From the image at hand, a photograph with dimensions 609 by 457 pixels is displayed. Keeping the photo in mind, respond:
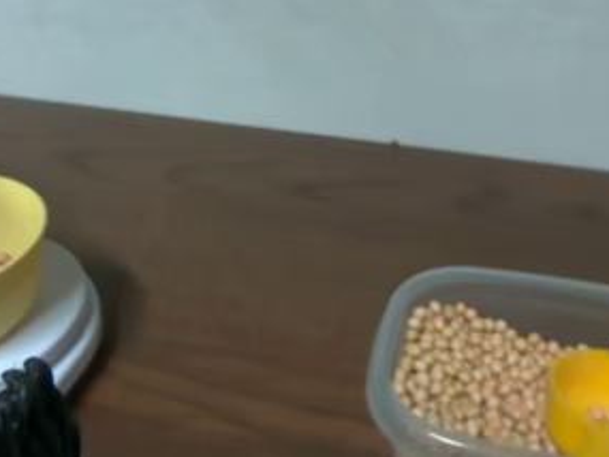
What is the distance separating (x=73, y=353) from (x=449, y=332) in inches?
7.36

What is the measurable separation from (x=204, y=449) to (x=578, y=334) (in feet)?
0.614

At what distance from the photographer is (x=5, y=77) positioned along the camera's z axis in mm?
698

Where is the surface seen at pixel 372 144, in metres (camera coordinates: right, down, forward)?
(0.064, -0.077, 0.627)

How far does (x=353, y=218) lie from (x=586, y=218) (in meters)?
0.185

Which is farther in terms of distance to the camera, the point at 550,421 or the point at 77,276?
the point at 77,276

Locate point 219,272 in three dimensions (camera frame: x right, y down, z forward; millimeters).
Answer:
(-53, 27, 460)

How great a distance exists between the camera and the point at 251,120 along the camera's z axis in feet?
2.153

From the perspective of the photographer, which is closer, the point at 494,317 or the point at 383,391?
the point at 383,391

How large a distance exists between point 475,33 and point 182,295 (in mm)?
322

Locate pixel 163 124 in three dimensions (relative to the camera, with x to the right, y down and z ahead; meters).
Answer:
(-0.127, -0.097, 0.655)

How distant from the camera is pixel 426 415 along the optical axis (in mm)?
280

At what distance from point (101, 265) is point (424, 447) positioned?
0.909 feet

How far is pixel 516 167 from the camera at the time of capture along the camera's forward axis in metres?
0.592

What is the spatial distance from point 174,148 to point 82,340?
0.268 meters

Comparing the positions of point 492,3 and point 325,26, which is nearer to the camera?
point 492,3

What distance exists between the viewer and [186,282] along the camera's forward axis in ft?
1.481

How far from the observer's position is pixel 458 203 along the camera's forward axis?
540 mm

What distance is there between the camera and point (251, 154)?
23.84 inches

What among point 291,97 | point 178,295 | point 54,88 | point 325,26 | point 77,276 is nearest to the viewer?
point 77,276

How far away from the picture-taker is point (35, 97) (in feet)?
2.300

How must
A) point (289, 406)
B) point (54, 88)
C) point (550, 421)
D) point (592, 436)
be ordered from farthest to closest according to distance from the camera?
point (54, 88), point (289, 406), point (550, 421), point (592, 436)

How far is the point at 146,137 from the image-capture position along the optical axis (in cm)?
62.7
